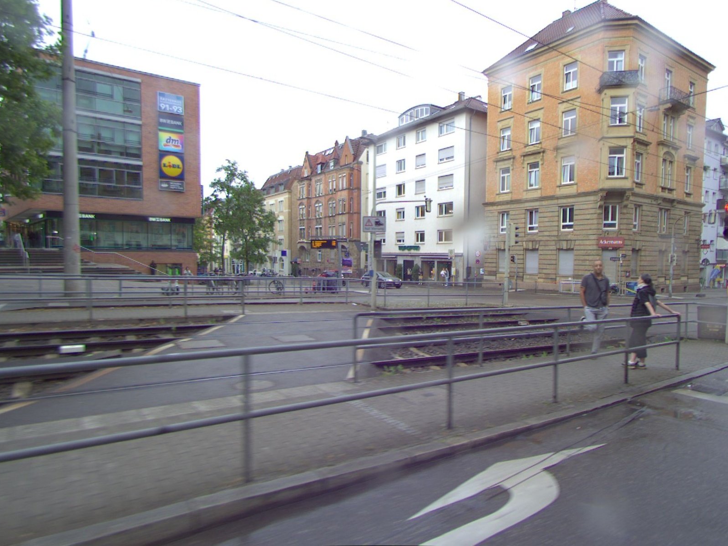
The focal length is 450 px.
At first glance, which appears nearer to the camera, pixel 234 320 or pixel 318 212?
pixel 234 320

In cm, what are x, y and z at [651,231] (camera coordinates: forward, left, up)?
(3576, -2355, 326)

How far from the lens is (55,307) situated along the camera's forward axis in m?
11.7

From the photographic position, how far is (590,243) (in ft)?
111

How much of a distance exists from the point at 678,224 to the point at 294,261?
189 feet

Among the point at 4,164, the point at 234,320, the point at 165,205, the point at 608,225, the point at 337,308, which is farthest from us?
the point at 165,205

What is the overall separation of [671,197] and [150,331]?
41.5m

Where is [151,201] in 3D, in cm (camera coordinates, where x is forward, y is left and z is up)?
(3855, 1787, 578)

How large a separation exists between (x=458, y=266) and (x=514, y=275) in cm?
698

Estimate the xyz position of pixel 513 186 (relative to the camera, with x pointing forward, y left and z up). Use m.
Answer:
(39.61, -13.44, 7.43)

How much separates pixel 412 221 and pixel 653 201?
79.1 ft

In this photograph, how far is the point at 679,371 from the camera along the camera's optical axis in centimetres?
690

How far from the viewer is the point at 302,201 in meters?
74.3

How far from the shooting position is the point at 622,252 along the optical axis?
31.2 metres

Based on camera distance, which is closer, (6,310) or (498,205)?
(6,310)

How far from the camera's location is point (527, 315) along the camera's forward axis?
15.5 m

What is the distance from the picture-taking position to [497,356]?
8.82 metres

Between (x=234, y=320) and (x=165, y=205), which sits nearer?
(x=234, y=320)

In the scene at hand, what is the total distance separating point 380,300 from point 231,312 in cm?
569

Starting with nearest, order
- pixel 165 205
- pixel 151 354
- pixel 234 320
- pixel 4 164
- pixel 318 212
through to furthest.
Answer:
1. pixel 151 354
2. pixel 234 320
3. pixel 4 164
4. pixel 165 205
5. pixel 318 212

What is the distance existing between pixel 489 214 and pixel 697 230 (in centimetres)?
2718

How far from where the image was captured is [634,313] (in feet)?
23.6

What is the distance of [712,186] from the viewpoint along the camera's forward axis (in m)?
51.2
